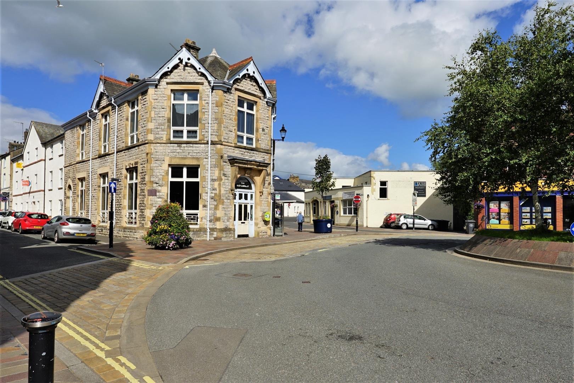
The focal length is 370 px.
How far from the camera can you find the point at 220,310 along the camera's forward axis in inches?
241

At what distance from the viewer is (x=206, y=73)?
19641mm

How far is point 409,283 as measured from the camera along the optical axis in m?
8.16

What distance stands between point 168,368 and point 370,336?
2485mm

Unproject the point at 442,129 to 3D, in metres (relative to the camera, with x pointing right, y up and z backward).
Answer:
(6.51, 2.59, -15.64)

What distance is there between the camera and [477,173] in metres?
14.4

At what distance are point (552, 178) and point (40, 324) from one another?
14208 mm

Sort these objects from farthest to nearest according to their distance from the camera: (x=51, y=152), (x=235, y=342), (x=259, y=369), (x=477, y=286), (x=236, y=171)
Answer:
(x=51, y=152) > (x=236, y=171) > (x=477, y=286) > (x=235, y=342) > (x=259, y=369)

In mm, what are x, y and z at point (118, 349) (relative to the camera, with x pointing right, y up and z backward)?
(-2057, -1928, -4551)

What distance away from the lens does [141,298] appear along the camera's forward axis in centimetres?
709

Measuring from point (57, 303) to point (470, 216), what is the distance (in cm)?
3537

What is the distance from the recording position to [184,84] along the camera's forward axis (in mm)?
19844

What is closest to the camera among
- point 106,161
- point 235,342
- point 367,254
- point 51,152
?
point 235,342

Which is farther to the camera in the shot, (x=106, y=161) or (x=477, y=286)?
(x=106, y=161)

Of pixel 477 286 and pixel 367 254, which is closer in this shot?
pixel 477 286

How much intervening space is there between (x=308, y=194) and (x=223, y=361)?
54.5 meters

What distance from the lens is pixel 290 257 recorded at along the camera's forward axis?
43.2 feet

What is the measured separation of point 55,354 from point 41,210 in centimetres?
3989

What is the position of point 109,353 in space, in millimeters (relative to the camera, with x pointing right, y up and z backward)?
(-2111, -1921, -4445)

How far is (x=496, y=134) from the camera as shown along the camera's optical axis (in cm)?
1376

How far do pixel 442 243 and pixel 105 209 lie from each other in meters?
20.7

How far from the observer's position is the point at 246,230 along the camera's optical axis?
21078 millimetres
